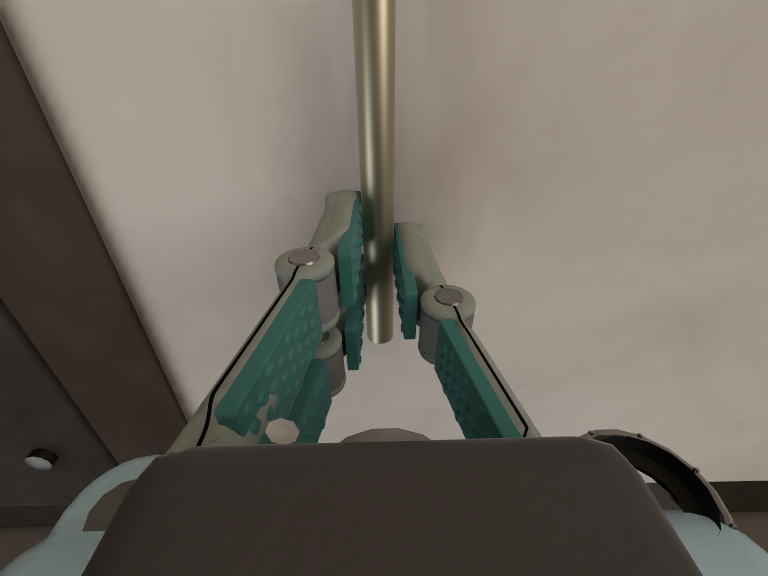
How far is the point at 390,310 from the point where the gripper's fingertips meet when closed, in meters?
0.028

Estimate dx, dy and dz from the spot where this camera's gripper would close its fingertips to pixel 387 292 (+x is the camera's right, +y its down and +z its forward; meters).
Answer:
(0.003, 0.010, 0.015)

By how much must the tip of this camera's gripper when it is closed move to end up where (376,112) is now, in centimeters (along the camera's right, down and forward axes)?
(0.0, -4.4, -2.3)

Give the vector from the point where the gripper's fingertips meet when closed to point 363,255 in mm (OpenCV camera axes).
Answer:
(-6, -5, 14)

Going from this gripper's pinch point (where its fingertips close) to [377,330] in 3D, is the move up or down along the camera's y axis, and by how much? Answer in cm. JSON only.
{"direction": "down", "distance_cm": 2.7}

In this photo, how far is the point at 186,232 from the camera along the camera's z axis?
0.166 m

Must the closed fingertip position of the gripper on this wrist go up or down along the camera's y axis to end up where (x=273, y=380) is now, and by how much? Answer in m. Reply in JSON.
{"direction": "down", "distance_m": 0.025}

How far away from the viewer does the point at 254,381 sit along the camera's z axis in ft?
0.195

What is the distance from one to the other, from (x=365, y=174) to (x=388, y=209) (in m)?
0.015

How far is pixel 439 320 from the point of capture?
0.095 metres

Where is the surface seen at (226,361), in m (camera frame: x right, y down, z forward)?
(-0.091, 0.043, 0.211)

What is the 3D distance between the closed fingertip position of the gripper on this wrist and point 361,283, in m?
0.009

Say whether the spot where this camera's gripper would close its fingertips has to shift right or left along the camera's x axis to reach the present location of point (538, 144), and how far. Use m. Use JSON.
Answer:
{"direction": "right", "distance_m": 0.065}

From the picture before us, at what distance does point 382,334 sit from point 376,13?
0.112 m

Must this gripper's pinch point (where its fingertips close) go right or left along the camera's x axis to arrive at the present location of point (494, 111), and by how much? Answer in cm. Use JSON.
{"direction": "right", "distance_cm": 4.4}

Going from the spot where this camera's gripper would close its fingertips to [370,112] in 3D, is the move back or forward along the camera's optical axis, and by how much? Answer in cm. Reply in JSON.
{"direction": "back", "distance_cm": 2.3}

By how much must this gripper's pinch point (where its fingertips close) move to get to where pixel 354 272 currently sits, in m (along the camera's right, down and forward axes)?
(-0.006, 0.004, -0.033)

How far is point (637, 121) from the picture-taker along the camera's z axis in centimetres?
14.4

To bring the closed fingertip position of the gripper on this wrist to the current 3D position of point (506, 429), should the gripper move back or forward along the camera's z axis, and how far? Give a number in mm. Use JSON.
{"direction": "back", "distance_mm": 66}
